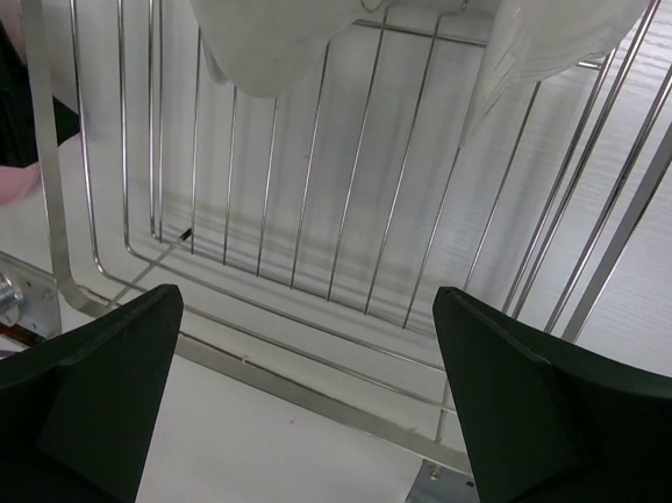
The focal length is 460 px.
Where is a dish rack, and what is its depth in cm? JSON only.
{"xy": [309, 215], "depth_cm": 34.5}
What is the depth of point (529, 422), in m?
0.085
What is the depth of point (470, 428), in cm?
11.7
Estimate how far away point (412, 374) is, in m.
0.366
